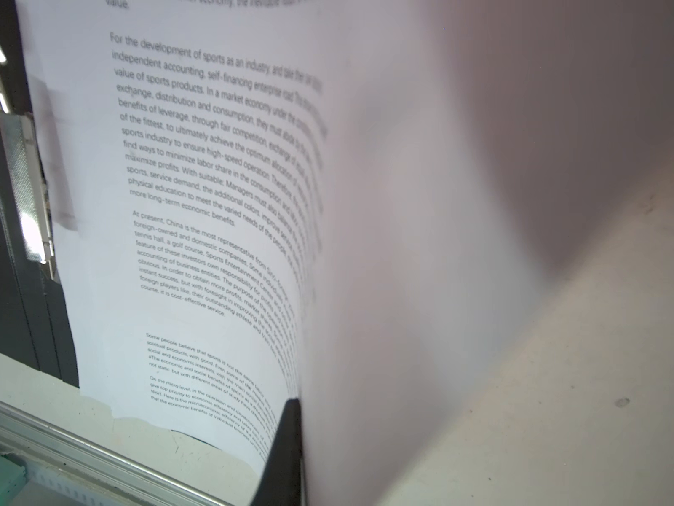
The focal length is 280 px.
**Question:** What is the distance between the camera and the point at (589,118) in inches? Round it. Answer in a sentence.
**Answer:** It's about 4in away.

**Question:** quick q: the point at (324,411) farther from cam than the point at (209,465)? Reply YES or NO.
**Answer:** NO

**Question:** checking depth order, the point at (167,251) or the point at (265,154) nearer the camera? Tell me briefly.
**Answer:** the point at (265,154)

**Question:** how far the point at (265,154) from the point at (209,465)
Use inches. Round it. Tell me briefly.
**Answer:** Straight line: 10in.

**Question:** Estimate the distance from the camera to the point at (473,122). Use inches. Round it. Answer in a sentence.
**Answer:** I'd say 4in.

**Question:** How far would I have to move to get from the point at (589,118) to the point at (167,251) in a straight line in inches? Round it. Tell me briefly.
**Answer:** 7in or so.

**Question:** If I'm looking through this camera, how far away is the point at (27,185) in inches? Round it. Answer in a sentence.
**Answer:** It's roughly 5in from the lens.

